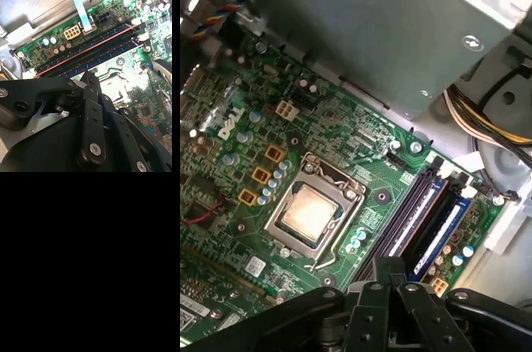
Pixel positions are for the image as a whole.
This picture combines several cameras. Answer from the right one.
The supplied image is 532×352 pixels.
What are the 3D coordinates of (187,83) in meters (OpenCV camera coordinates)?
(-0.121, -0.067, 0.211)

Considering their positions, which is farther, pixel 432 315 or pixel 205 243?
pixel 205 243

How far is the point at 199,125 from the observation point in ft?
0.700

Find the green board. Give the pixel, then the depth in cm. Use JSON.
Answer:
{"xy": [225, 183], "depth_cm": 21.5}

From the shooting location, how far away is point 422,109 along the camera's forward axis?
0.555ft

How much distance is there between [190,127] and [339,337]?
18.4 centimetres

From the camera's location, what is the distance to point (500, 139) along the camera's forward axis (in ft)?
0.679

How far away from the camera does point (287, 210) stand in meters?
0.210

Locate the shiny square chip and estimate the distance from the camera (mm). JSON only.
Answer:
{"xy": [309, 213], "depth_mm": 209}

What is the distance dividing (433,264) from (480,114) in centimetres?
11.2

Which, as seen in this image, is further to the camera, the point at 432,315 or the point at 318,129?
the point at 318,129

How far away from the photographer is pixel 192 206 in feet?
0.704

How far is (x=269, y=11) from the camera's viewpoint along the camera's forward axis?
0.556 ft

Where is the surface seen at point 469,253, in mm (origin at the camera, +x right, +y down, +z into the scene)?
(82, 55, 205)

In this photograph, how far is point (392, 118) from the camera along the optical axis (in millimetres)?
217

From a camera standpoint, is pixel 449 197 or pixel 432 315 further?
pixel 449 197

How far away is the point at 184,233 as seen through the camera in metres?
0.217

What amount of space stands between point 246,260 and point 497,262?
7.74 inches

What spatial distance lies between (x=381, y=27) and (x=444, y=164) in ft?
0.370
